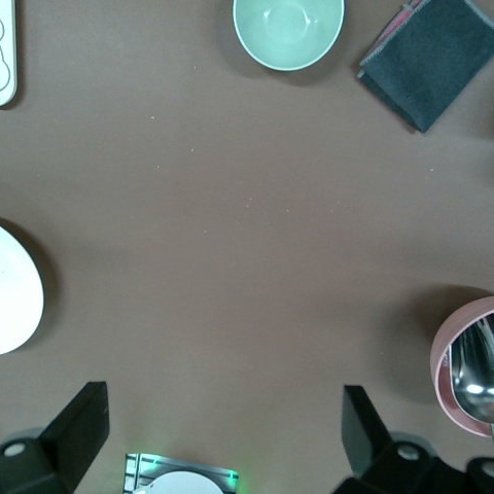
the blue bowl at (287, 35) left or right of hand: right
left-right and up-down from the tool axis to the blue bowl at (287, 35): right by 54 mm; up by 279 mm
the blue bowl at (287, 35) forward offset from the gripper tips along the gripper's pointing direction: 349 mm
